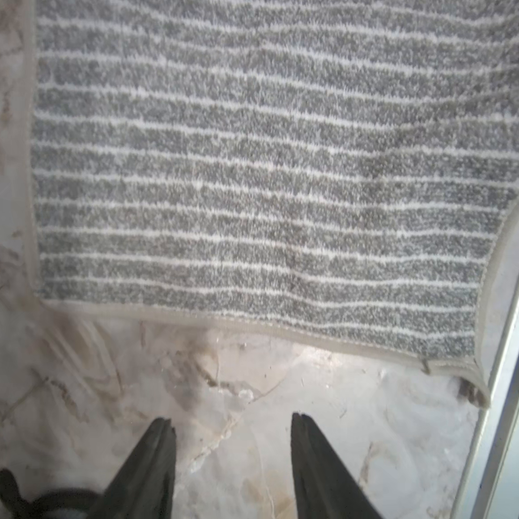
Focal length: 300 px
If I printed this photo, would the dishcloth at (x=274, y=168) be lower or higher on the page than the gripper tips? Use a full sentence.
In the photo, the dishcloth at (x=274, y=168) appears higher than the gripper tips.
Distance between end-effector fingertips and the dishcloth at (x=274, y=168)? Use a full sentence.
The gap between the jaw tips and the dishcloth at (x=274, y=168) is about 4.4 in.
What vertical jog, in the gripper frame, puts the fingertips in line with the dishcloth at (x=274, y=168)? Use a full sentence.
The up/down offset of the dishcloth at (x=274, y=168) from the tool axis, in the gripper frame, is 2.3 in up.
